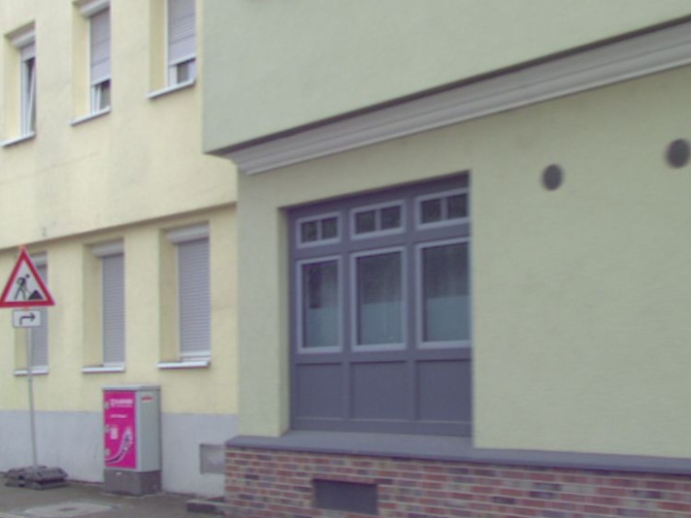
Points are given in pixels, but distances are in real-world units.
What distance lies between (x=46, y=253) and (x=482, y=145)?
7212 mm

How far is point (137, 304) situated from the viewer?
37.4 feet

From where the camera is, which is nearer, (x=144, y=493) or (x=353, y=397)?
(x=353, y=397)

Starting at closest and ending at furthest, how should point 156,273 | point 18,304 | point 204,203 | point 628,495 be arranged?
1. point 628,495
2. point 204,203
3. point 156,273
4. point 18,304

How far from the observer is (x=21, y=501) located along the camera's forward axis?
10.9 meters

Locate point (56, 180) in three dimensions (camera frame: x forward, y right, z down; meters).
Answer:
(12.46, -3.72, -0.97)

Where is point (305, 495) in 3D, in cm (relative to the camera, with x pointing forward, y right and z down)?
(830, -36, 201)

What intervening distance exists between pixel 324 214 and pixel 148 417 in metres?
3.66

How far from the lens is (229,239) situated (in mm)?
10418

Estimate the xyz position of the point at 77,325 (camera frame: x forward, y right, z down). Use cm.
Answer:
(1219, -342, 82)

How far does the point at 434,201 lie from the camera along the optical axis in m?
8.21

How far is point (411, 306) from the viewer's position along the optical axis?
7.88 meters

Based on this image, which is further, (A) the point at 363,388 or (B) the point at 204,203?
(B) the point at 204,203

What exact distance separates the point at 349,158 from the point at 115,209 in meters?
4.30

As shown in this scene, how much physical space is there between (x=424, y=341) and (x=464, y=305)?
0.43 metres

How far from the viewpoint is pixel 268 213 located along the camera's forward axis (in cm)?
900

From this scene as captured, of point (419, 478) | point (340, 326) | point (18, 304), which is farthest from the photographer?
point (18, 304)

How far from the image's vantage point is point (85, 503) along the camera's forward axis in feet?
34.3

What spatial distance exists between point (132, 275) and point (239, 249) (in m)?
1.87

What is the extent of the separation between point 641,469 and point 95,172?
7.94 metres

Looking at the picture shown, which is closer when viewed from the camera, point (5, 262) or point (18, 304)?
point (18, 304)

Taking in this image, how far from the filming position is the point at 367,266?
28.1ft

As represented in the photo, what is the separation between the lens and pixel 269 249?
901cm
